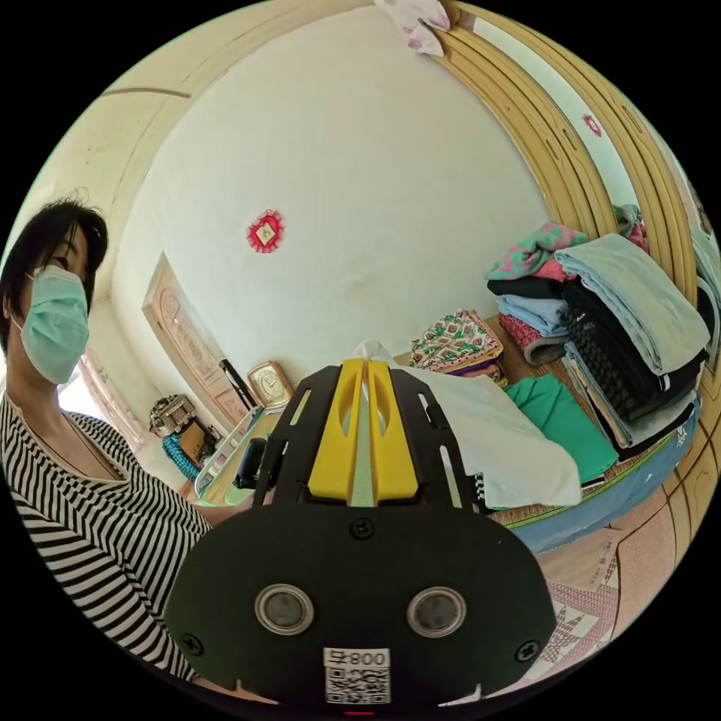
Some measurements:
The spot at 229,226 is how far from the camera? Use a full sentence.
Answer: The camera's distance to the spot at 229,226 comes out to 101.8 cm.
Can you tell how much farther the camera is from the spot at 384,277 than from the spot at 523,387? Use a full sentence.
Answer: In this image, the spot at 384,277 is behind the spot at 523,387 by roughly 53.6 cm.
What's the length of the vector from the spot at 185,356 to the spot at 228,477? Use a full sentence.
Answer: The spot at 228,477 lies at a distance from the spot at 185,356 of about 172.5 cm.
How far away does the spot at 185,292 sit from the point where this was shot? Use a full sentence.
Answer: The camera's distance to the spot at 185,292 comes out to 138.4 cm.
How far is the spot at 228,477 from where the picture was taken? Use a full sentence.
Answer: The spot at 228,477 has a depth from the camera of 103.0 cm.
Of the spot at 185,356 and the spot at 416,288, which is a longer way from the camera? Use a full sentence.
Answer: Between the spot at 416,288 and the spot at 185,356, the one that lies farther from the camera is the spot at 185,356.
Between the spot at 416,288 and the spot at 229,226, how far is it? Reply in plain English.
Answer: Straight-line distance, the spot at 229,226 to the spot at 416,288: 123.7 cm.
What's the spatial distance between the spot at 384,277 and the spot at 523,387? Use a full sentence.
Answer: Measured in 3D, the distance from the spot at 384,277 to the spot at 523,387 is 81.6 cm.
